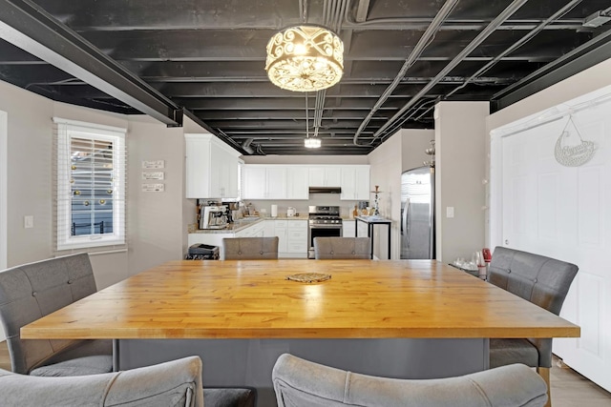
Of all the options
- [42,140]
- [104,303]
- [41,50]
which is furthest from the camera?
[42,140]

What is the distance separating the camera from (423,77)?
3.22 m

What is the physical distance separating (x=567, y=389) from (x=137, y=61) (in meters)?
4.41

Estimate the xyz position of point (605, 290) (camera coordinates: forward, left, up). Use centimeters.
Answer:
(215, -208, -60)

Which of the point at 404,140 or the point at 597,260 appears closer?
the point at 597,260

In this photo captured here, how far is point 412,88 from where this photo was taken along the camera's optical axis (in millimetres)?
3697

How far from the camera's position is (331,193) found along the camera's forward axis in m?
7.41

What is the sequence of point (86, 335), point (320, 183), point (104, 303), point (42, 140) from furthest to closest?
point (320, 183), point (42, 140), point (104, 303), point (86, 335)

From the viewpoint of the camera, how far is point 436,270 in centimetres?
205

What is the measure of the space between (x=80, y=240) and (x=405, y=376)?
12.3ft

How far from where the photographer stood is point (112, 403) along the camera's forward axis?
0.57 meters

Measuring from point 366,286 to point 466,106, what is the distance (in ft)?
9.52

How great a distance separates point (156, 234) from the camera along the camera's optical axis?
12.8 ft

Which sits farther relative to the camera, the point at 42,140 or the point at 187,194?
the point at 187,194

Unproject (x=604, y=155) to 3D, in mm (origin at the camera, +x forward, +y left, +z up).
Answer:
(2143, -2069, 330)

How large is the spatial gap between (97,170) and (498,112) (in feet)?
15.1

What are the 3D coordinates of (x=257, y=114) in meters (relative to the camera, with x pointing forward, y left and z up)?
(4.64, 0.72, 1.33)

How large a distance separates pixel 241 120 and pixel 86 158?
2292 millimetres

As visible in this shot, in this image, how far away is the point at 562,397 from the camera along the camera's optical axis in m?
2.07

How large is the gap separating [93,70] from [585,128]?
3753mm

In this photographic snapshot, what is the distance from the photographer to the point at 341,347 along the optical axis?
1317 mm

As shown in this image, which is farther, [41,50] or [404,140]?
[404,140]

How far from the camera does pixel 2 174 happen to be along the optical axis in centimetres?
287
